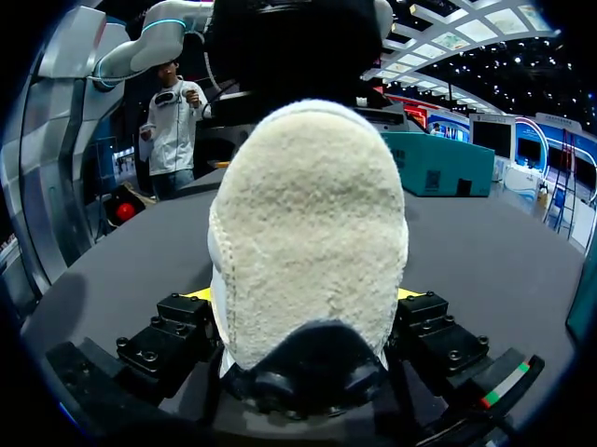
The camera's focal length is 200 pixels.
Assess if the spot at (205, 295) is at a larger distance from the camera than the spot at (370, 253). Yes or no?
yes

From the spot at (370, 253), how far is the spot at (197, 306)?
about 0.071 m

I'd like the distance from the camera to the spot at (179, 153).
about 1.160 m

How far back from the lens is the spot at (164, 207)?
about 0.357 m

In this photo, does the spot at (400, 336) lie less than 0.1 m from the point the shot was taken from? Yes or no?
yes

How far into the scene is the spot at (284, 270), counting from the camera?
about 0.052 m

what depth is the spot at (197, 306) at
about 0.068 m

